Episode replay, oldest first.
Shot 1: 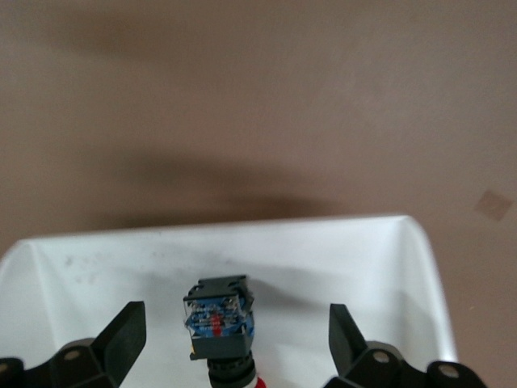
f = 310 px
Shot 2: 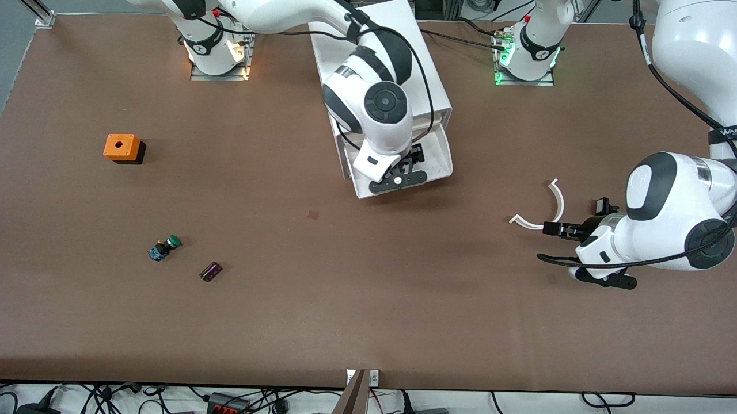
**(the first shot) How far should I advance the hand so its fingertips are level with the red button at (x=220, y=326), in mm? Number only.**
26

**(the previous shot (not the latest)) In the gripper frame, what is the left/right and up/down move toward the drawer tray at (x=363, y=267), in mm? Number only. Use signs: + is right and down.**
81, -5

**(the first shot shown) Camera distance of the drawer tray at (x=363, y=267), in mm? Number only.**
212

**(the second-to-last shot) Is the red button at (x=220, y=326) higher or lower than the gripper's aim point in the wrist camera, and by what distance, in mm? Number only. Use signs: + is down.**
24

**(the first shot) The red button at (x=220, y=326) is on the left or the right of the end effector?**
left

